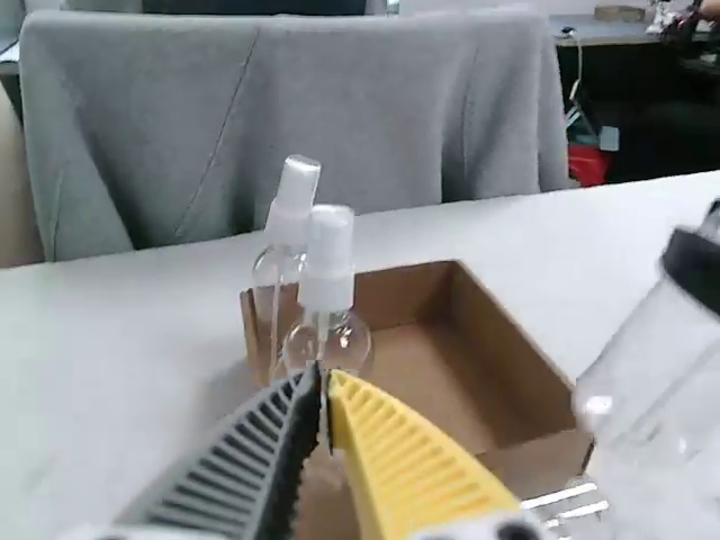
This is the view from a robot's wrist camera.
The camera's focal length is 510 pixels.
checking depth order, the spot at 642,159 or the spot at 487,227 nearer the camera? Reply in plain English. The spot at 487,227, it seems.
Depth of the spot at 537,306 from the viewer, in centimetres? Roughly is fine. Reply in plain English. 39 cm or so.
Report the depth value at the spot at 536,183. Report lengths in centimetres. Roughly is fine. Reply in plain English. Around 56 cm.
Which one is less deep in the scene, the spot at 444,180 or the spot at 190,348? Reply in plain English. The spot at 190,348, I think.
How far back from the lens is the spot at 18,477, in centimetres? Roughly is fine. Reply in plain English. It's about 27 cm away.
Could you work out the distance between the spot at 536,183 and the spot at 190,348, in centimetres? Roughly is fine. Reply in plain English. Approximately 40 cm.
